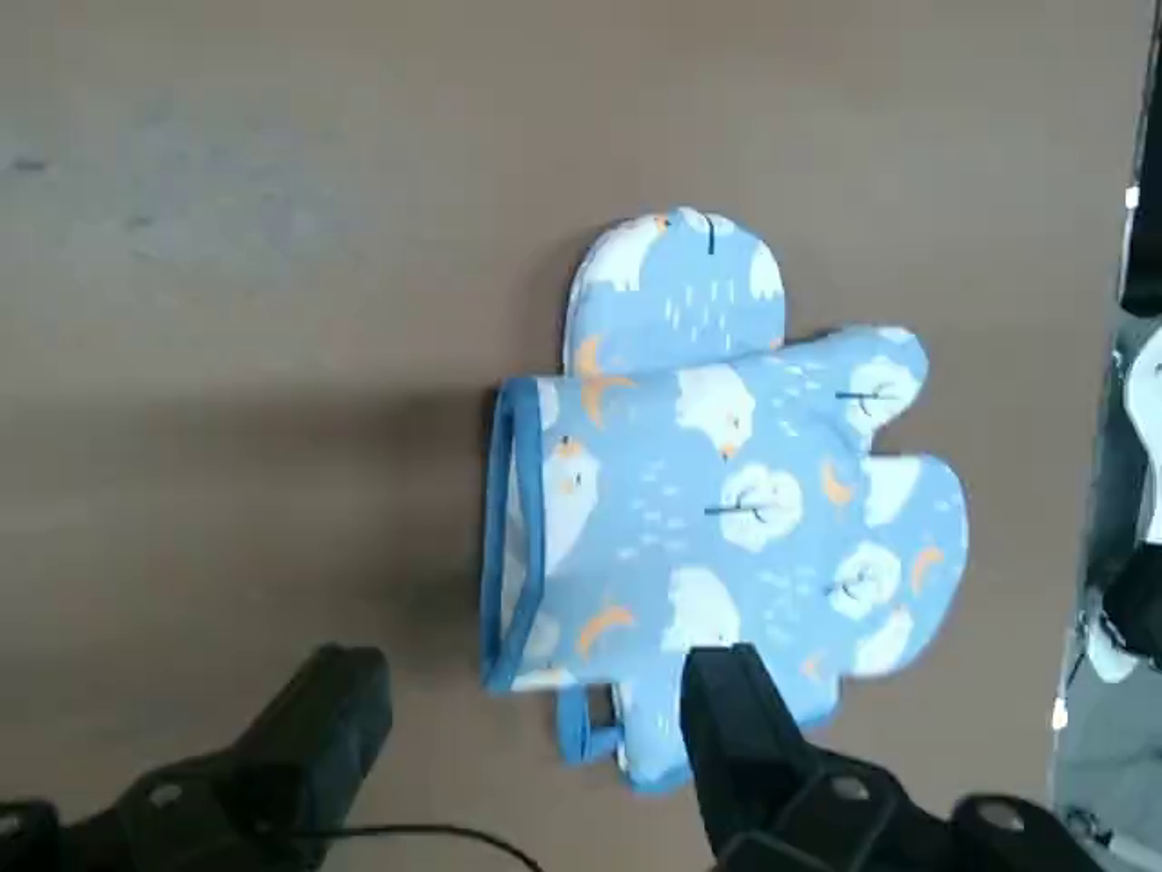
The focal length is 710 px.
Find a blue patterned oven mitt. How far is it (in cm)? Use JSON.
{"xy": [687, 491], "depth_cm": 27.6}
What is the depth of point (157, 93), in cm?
22.3
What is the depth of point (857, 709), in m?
0.41
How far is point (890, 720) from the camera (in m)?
0.42
